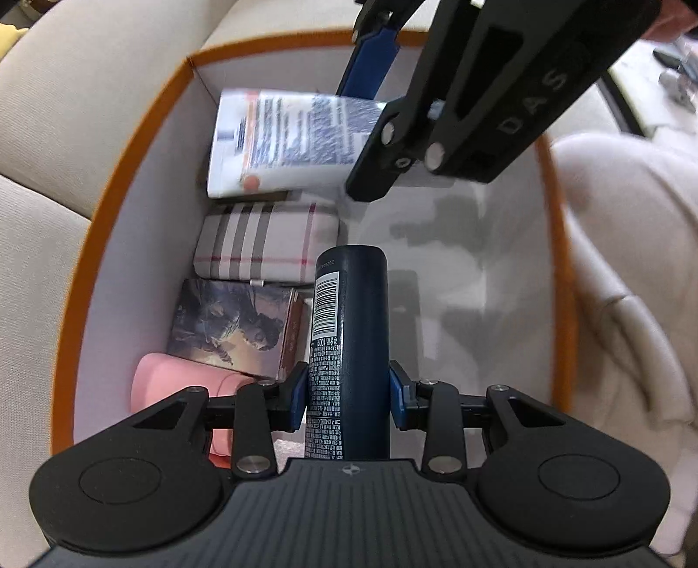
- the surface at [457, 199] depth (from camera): 20.9 cm
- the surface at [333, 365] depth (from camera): 12.1 cm
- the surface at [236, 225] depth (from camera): 21.0 cm
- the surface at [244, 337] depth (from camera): 18.8 cm
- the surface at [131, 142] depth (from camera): 14.6 cm
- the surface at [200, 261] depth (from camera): 20.9 cm
